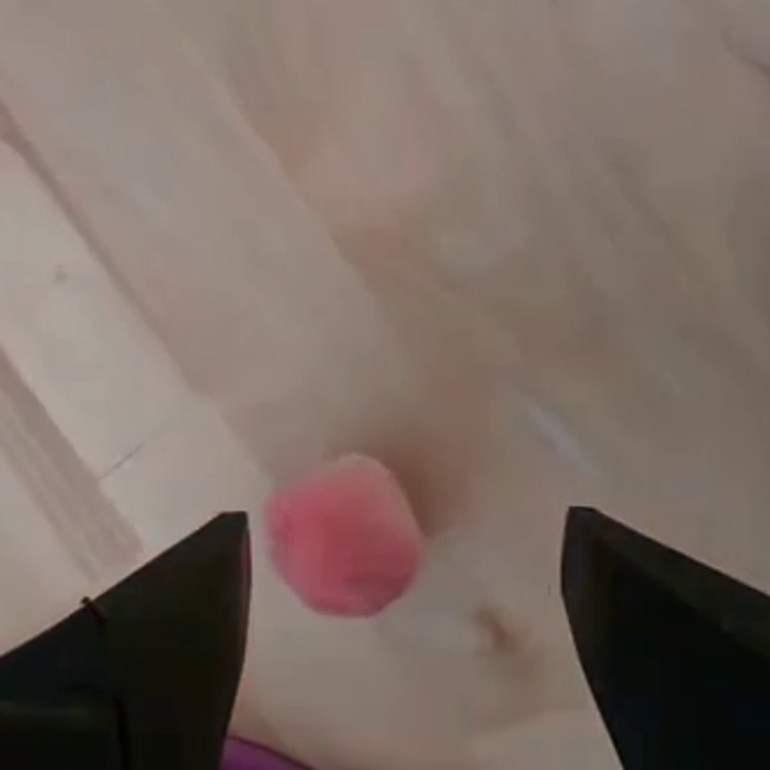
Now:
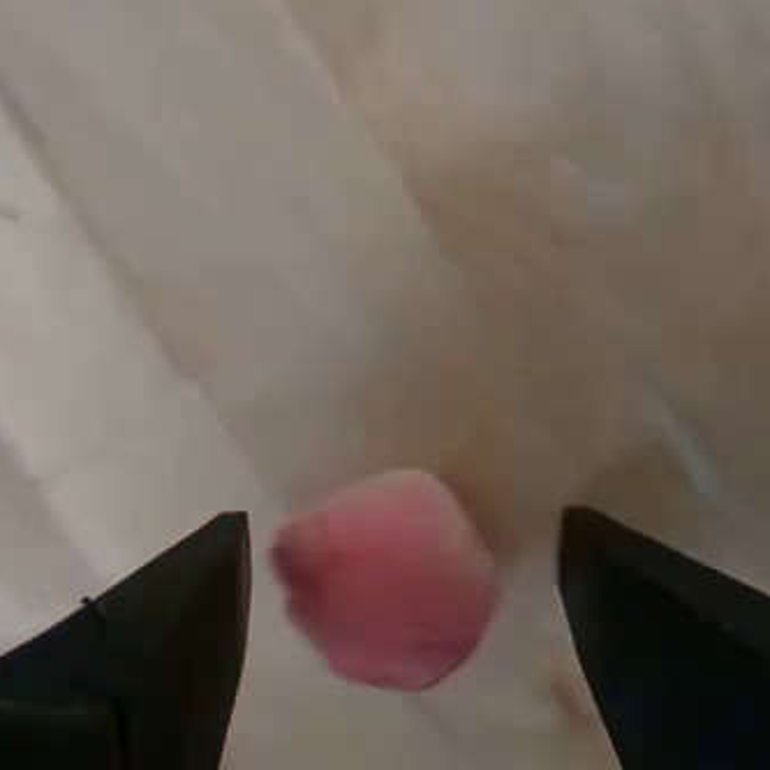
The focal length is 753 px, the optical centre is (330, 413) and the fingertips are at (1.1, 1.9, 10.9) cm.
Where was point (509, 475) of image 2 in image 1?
[429, 454]
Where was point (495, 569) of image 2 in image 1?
[421, 525]
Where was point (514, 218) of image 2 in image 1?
[418, 270]
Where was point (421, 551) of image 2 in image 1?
[368, 513]
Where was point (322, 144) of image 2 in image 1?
[283, 221]
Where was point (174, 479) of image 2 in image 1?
[195, 470]
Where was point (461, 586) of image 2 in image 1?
[397, 538]
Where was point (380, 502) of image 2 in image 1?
[338, 479]
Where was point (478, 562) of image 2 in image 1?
[409, 520]
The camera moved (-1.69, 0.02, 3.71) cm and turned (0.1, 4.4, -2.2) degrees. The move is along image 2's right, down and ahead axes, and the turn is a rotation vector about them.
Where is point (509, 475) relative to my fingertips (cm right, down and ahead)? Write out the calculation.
Same point in image 1: (429, 454)
Lens distortion: small
With the camera's turn undone = (429, 454) rotated by (-0.1, -4.4, 2.2) degrees = (369, 458)
Parallax in x = 369 − 509 = -140 px
Pixels from centre = 369 − 330 = 39 px
Depth = (focal length × move right − pixels from centre × move ahead) ÷ parallax = (753 × (-1.69) − 39 × 3.71) ÷ (-140) = (-1272.57 − 144.69) ÷ (-140) = -1417.26 ÷ (-140) = 10.1 cm
Right of the camera = (x − centre x) × depth ÷ focal length = (509 − 330) × 10.1 ÷ 753 = 2.4 cm
Down from the camera = (y − centre y) × depth ÷ focal length = (475 − 413) × 10.1 ÷ 753 = 0.8 cm
From the fingertips = (right, down, depth) − fingertips = (2.4, 0.8, 10.1) − (1.1, 1.9, 10.9) = (1.3, -1.1, -0.8) cm
Between the fingers? maybe
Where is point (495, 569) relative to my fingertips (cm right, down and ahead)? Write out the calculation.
Same point in image 1: (421, 525)
Lens distortion: small
With the camera's turn undone = (421, 525) rotated by (-0.1, -4.4, 2.2) degrees = (358, 528)
Parallax in x = 358 − 495 = -137 px
Pixels from centre = 358 − 330 = 28 px
Depth = (focal length × move right − pixels from centre × move ahead) ÷ parallax = (753 × (-1.69) − 28 × 3.71) ÷ (-137) = (-1272.57 − 103.88) ÷ (-137) = -1376.45 ÷ (-137) = 10.0 cm
Right of the camera = (x − centre x) × depth ÷ focal length = (495 − 330) × 10.0 ÷ 753 = 2.2 cm
Down from the camera = (y − centre y) × depth ÷ focal length = (569 − 413) × 10.0 ÷ 753 = 2.1 cm
From the fingertips = (right, down, depth) − fingertips = (2.2, 2.1, 10.0) − (1.1, 1.9, 10.9) = (1.1, 0.2, -0.9) cm
Between the fingers? yes
